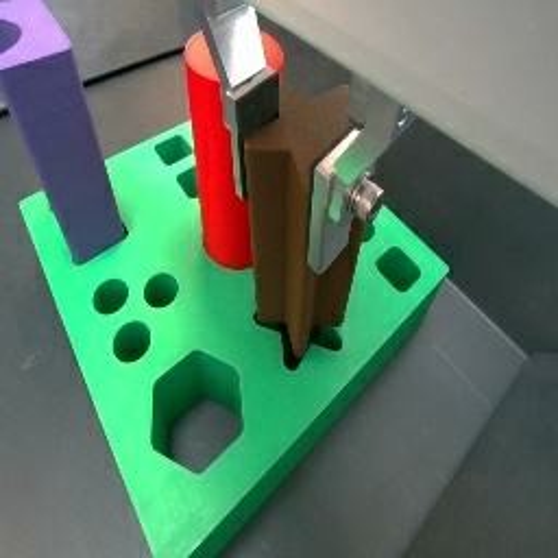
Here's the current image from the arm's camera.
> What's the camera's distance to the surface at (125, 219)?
around 24.9 cm
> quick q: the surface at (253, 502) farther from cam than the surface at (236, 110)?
yes
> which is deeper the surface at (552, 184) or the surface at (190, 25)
the surface at (190, 25)
